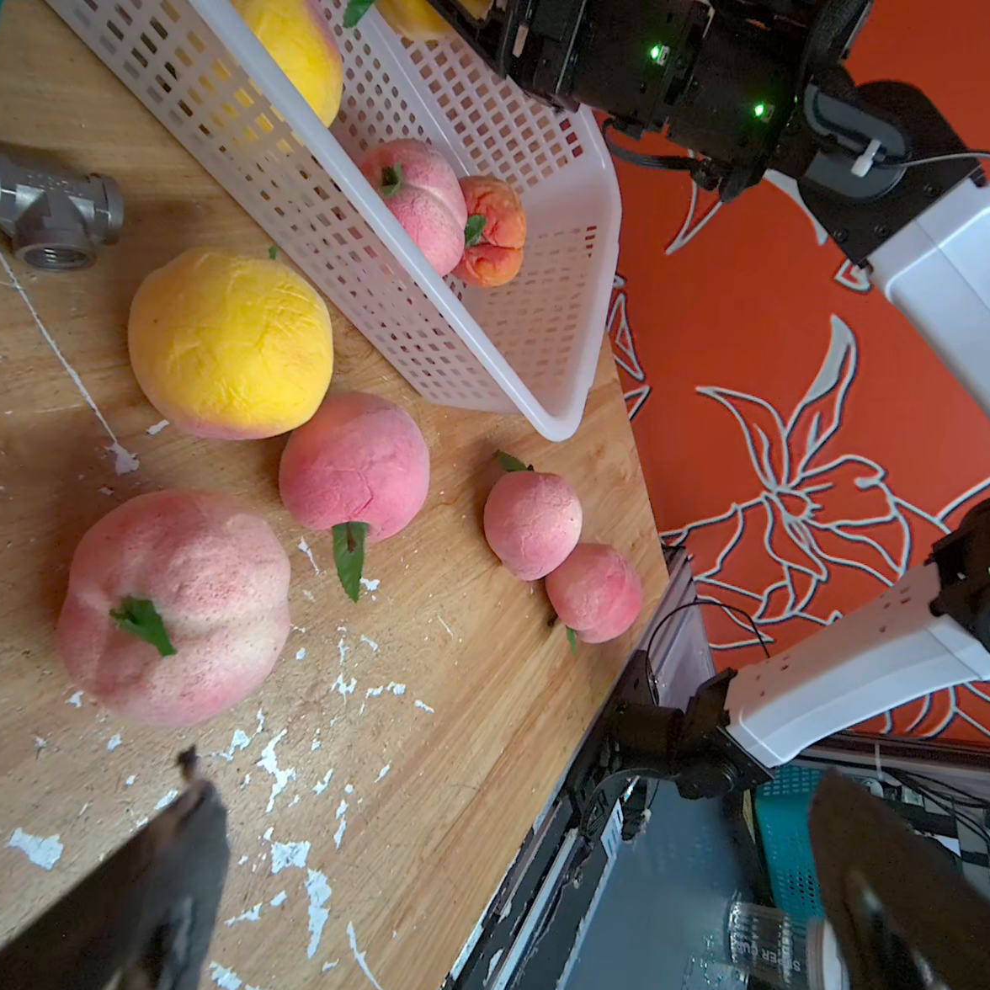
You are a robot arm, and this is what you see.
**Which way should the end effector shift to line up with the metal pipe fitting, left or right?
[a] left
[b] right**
a

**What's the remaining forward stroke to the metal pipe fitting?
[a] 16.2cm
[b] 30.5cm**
a

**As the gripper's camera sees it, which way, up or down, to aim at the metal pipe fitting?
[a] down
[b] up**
b

